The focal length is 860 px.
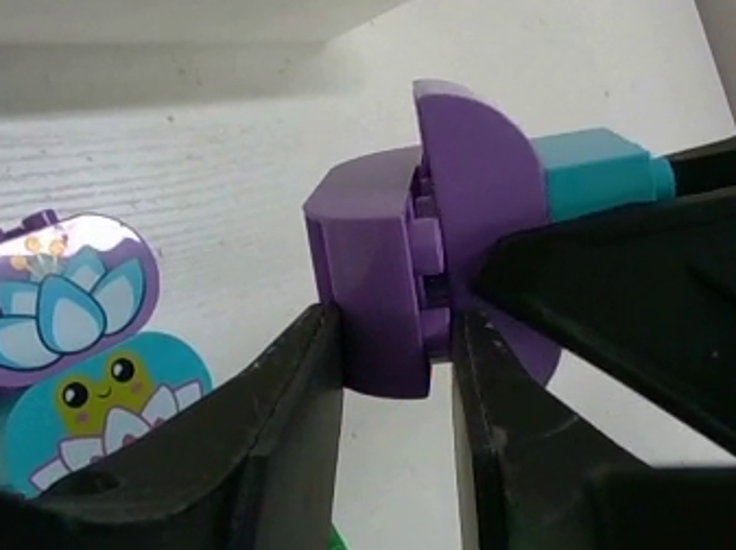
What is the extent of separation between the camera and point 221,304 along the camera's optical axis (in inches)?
12.28

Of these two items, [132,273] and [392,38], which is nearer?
[132,273]

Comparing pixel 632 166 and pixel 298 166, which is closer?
pixel 632 166

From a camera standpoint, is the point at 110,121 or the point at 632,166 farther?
the point at 110,121

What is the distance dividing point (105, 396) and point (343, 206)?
13.0 centimetres

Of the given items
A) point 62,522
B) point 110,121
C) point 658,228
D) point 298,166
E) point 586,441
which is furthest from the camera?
point 298,166

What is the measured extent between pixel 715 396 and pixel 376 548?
0.211 metres

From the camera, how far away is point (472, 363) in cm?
11.5

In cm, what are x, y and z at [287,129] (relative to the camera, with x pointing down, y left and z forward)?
(-5.9, 3.2, 34.9)

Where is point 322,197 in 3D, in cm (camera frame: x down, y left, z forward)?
(-1.4, 0.8, 15.1)

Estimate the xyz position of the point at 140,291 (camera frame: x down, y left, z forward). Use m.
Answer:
(0.005, 0.066, 0.259)

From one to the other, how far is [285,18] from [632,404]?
0.285m

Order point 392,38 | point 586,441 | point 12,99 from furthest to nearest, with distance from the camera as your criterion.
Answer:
point 392,38, point 12,99, point 586,441

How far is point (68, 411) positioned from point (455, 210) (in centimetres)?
14.2

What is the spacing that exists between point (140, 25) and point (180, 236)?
73 mm

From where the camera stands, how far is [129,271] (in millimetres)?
258

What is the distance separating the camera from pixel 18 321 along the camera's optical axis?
23.5 cm

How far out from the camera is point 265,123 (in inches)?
13.47

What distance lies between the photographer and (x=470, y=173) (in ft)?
0.469

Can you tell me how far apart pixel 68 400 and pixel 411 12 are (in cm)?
26.1

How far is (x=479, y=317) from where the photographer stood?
0.448 ft

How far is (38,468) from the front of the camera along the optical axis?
0.756 ft

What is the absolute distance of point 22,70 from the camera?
0.284 meters
